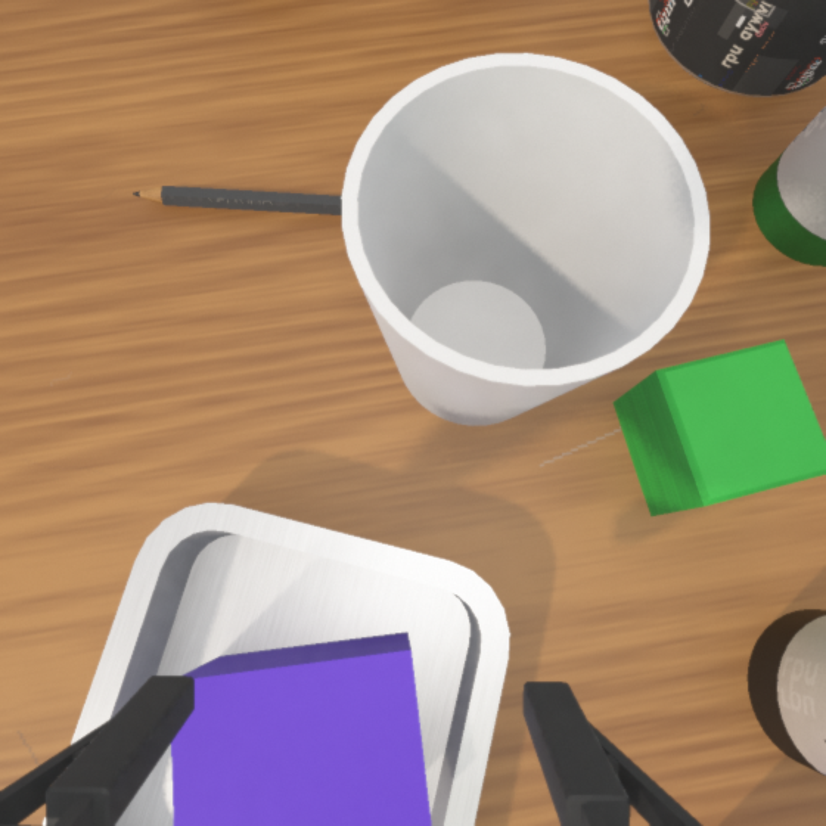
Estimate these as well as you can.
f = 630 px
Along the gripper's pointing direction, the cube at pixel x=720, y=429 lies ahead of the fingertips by 0.036 m.
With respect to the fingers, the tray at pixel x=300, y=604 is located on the left.
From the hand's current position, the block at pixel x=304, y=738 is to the left.
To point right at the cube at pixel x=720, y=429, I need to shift 0.090 m right and 0.052 m up.
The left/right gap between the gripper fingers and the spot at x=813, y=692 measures 0.109 m right.
